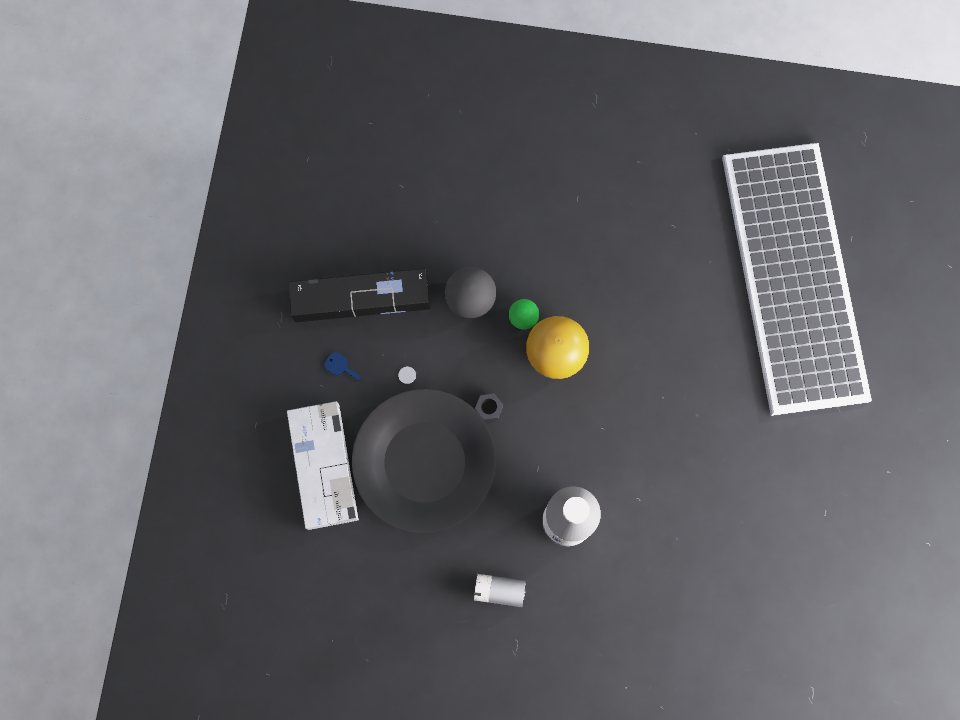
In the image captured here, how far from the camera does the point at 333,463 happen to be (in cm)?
154.4

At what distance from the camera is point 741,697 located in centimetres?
151.1

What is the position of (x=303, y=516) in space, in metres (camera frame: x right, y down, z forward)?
(-0.221, 0.196, 1.531)

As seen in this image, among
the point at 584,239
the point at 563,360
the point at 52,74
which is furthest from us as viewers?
the point at 52,74

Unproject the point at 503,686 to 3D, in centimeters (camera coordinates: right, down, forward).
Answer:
(2.9, 40.6, 151.5)

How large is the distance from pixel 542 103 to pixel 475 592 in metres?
0.668

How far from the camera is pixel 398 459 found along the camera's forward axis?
5.155 feet

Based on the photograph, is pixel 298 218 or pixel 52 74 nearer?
pixel 298 218

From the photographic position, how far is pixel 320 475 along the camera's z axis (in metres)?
1.541

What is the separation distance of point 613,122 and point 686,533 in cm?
56.5

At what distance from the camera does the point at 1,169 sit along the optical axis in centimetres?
232.4

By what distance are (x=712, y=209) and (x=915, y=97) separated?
0.328m

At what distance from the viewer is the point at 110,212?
90.76 inches

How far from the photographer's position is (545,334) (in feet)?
5.041

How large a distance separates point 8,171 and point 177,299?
42.0cm

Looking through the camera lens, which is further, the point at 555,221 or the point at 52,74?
the point at 52,74

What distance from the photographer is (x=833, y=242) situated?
1.619 m

